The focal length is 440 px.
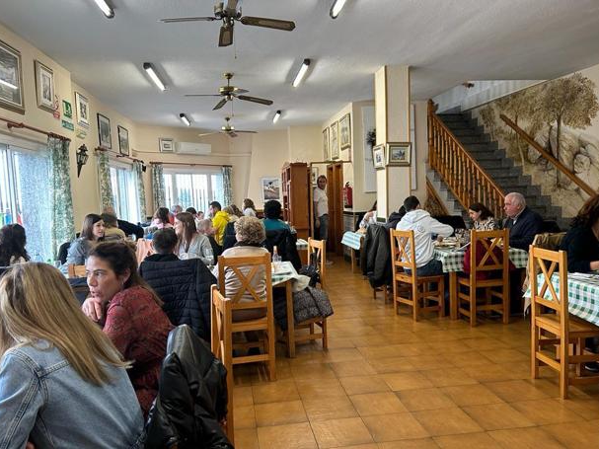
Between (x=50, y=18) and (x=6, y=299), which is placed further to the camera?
(x=50, y=18)

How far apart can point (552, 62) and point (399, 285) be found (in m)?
4.37

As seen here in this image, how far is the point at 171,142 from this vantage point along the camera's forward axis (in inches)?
466

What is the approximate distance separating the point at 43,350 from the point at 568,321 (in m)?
3.02

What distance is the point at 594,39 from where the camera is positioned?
5801 mm

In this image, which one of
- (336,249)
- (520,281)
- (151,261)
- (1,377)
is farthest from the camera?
(336,249)

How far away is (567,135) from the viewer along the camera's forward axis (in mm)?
7452

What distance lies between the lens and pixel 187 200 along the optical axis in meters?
12.5

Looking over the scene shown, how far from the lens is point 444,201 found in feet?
27.6

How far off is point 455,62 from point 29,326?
6.67 metres

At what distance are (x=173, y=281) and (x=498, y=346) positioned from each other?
9.59 ft

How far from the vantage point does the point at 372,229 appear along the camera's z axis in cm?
614

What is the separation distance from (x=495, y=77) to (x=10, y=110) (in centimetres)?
717

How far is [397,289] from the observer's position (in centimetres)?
524

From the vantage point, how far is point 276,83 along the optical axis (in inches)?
293

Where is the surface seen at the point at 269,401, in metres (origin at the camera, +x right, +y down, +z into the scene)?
(-0.21, 1.23, 3.10)

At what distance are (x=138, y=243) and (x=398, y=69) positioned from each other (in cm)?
446

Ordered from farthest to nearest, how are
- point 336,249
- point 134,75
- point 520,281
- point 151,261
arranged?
1. point 336,249
2. point 134,75
3. point 520,281
4. point 151,261

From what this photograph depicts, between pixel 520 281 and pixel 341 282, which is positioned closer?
pixel 520 281

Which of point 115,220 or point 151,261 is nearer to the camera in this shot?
point 151,261

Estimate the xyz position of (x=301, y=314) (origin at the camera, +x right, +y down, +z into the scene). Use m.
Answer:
(0.02, 0.79, 3.93)

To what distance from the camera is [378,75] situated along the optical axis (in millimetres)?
6876

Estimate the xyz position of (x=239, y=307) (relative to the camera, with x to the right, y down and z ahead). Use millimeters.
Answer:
(-473, 650, 3480)
